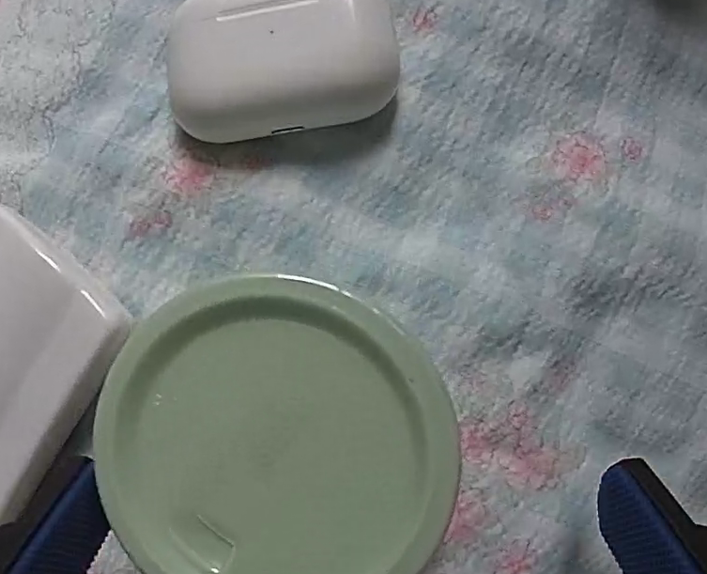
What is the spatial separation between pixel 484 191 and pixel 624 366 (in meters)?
0.058

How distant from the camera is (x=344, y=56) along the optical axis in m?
0.127

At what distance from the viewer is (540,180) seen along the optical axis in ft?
0.468

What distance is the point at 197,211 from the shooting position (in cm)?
14.4

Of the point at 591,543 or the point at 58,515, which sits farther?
the point at 591,543

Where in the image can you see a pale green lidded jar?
(277, 457)

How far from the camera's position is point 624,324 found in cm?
13.6

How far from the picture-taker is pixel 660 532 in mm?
85

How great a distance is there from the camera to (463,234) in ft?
0.467

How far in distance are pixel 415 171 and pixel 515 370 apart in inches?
2.22

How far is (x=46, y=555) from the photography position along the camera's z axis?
81 millimetres

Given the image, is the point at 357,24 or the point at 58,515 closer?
the point at 58,515

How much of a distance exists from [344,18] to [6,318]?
0.112 m

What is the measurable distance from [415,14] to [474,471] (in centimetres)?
12.3

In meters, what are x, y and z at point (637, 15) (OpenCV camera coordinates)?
(0.085, -0.081, 0.144)

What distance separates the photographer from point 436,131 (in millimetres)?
146

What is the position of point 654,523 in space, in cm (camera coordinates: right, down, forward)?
(5.5, 4.3, 8.8)

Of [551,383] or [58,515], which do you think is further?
[551,383]
